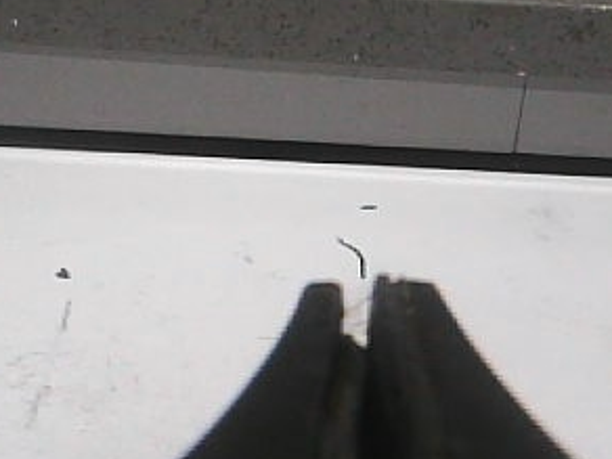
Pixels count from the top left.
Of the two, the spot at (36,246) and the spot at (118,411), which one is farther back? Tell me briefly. Farther: the spot at (36,246)
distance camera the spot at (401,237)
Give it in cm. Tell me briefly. 48.3 centimetres from the camera.
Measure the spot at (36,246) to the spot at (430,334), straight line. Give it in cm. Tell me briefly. Best guess: 38.2 centimetres.
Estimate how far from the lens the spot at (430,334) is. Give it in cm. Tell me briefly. Around 10.6 centimetres.
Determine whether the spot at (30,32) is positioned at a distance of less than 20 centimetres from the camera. No
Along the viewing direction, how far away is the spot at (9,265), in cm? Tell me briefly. The depth is 45.2 centimetres.
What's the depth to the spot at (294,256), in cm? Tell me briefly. 46.6 centimetres.
